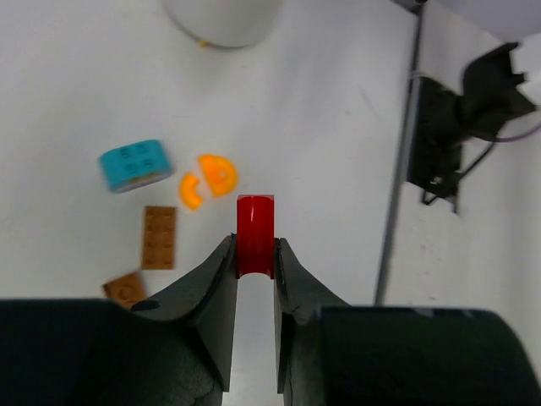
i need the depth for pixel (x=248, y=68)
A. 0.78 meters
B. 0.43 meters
B
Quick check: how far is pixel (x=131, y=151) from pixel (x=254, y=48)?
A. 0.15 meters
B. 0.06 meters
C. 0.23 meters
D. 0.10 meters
C
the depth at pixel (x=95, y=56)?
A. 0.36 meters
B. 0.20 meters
A
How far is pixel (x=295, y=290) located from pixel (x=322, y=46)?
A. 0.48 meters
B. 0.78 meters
A
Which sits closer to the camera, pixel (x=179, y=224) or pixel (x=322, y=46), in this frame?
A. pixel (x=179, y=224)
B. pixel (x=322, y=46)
A
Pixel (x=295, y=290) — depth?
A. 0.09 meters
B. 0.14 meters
A
